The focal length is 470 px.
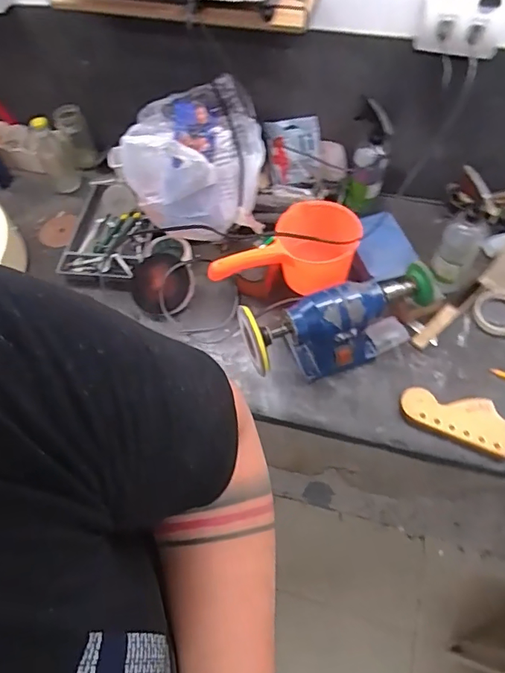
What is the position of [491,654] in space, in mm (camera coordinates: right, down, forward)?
(599, 794, 1180)

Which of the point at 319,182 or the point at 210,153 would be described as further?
the point at 319,182

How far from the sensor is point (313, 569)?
1397 millimetres

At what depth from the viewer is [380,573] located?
1376 millimetres

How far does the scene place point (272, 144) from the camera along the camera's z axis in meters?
1.020

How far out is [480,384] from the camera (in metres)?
0.843

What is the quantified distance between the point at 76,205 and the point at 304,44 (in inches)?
25.76

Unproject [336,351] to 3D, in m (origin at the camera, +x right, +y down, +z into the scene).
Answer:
(0.143, 0.025, 0.808)

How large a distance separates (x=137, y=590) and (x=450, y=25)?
86.0 cm

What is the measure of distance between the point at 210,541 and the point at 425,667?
4.110 feet

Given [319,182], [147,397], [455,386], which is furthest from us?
[319,182]

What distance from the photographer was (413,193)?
106.3 centimetres

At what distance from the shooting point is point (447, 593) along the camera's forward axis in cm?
133.6

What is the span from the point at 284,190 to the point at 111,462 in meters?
0.915

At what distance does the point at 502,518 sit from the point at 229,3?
4.856ft

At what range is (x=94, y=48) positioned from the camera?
3.176ft

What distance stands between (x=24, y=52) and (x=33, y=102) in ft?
0.412

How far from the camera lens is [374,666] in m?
1.264

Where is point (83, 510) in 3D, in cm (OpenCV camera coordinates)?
(-7.0, 7.2, 19.5)

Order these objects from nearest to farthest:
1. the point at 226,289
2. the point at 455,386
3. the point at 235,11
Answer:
1. the point at 235,11
2. the point at 455,386
3. the point at 226,289

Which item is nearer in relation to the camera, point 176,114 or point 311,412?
point 311,412

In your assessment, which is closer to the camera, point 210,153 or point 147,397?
point 147,397

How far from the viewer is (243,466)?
372 millimetres
